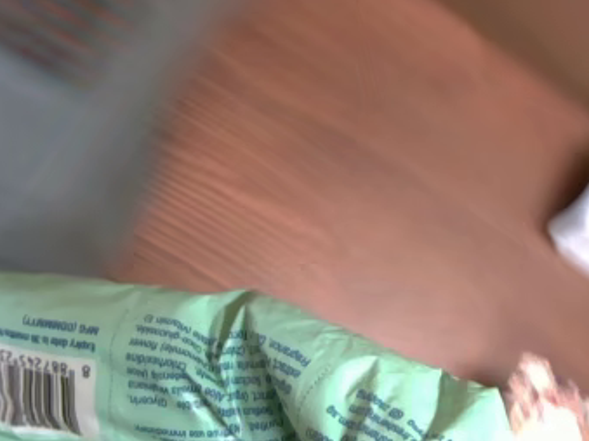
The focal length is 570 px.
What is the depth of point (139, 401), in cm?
9.8
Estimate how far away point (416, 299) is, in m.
0.482
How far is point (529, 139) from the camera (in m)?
0.536
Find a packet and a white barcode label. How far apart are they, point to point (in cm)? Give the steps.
Packet: pixel (160, 394), depth ≈ 9.7 cm
White barcode label: pixel (33, 386), depth ≈ 10.3 cm
Offset in the image plane ≈ 2.5 cm
Depth offset = 10.3 - 9.7 = 0.6 cm
Straight-line distance = sqrt(offset in the image plane^2 + depth offset^2) = sqrt(2.5^2 + 0.6^2) = 2.6 cm
